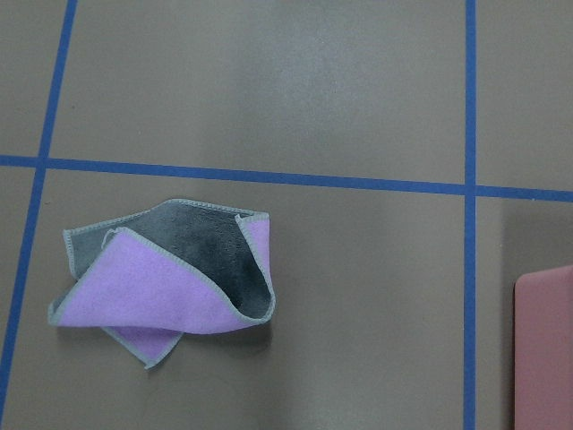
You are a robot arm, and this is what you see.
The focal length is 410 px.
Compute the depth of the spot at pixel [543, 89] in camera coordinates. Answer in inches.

15.6 inches

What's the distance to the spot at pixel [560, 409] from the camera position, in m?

0.281 meters

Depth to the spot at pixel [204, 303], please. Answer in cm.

32.8 centimeters

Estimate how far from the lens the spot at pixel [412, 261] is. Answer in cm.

37.2 centimeters

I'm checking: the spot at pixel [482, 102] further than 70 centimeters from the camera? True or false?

false

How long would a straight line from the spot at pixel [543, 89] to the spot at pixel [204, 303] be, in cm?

37.2 centimeters

